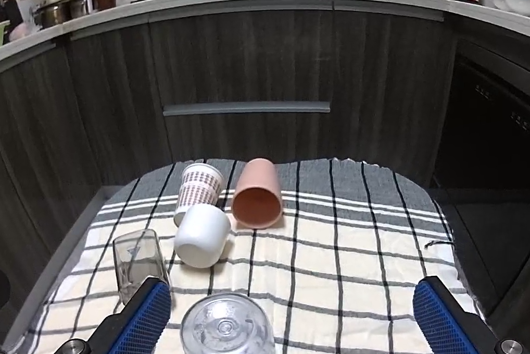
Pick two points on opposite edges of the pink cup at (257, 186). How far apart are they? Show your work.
Actual span ≈ 11.6 cm
Edge pixels: (257, 158), (257, 228)
Apparent span = 228 − 158 = 70 px
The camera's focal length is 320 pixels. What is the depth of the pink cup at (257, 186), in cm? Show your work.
Depth = focal length × actual span ÷ apparent span = 320 × 11.6 ÷ 70 = 53.0 cm
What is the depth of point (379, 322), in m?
0.348
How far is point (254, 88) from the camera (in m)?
1.037
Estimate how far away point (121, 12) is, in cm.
84.0
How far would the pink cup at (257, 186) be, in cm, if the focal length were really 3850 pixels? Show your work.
Depth = focal length × actual span ÷ apparent span = 3850 × 11.6 ÷ 70 = 638.0 cm
